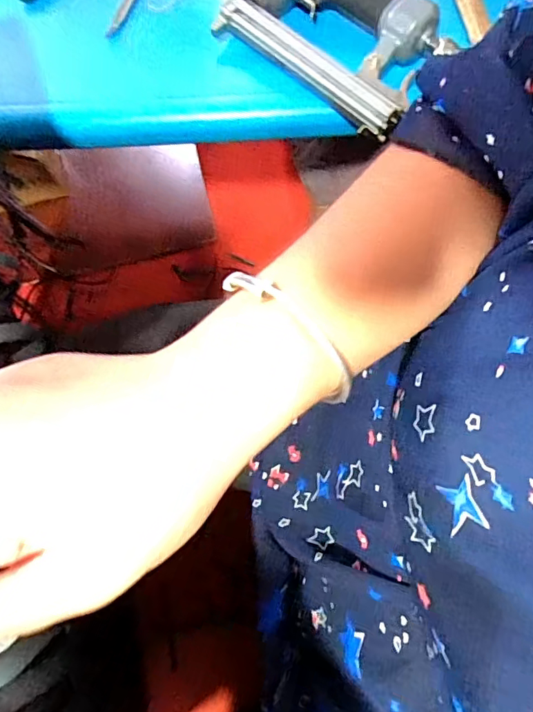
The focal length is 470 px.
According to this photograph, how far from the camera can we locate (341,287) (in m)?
0.18

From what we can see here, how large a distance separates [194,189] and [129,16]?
0.51 metres

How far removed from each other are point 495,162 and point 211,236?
2.774ft

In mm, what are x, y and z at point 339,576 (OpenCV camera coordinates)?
(42, 123, 279)

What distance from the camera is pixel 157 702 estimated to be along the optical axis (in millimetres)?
752

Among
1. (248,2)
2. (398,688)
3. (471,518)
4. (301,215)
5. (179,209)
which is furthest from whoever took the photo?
(179,209)

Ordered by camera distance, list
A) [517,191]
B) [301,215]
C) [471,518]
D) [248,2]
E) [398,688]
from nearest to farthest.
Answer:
[471,518], [517,191], [398,688], [248,2], [301,215]

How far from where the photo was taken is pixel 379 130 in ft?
1.36

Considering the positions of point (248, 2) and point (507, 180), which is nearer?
point (507, 180)

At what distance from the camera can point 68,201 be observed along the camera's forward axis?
1.01 metres

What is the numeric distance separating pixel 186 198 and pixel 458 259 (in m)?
0.91

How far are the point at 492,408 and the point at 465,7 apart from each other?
1.626 feet

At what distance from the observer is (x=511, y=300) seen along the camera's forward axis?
0.590 ft

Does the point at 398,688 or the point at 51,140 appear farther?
the point at 51,140

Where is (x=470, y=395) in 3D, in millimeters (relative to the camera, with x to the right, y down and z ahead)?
(75, 14, 173)

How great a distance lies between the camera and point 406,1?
1.385 feet

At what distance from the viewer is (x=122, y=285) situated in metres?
0.98

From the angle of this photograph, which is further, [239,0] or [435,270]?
[239,0]

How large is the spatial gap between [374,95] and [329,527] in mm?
368

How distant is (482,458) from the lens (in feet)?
0.54

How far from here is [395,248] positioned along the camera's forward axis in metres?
0.19

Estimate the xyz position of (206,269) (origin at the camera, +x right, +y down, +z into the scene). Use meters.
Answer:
(-0.123, -0.182, 0.975)
